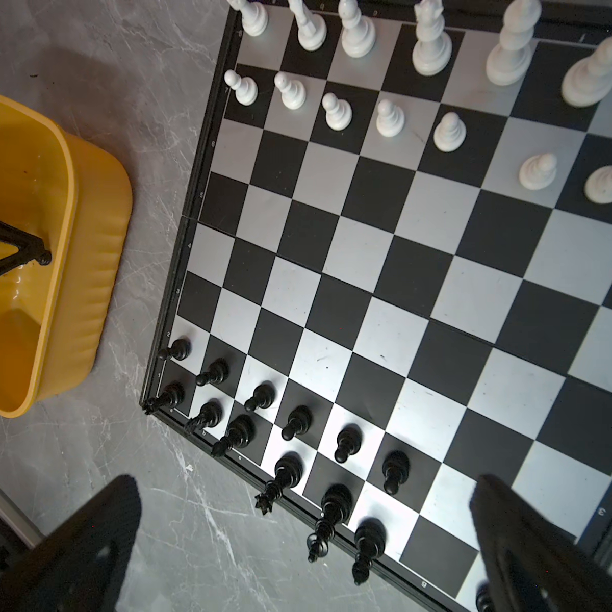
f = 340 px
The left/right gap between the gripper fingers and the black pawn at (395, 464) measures 6 cm to the right.
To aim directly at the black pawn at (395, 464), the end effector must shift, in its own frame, down.
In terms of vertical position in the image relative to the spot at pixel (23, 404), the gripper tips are further down.
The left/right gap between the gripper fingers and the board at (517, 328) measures 12 cm to the right.
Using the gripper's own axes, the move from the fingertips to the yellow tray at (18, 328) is 31 cm to the left, 11 cm down and 27 cm forward.
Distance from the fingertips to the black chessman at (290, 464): 16 cm.
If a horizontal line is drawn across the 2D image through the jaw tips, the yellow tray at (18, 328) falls above it.
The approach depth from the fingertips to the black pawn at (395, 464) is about 8 cm.
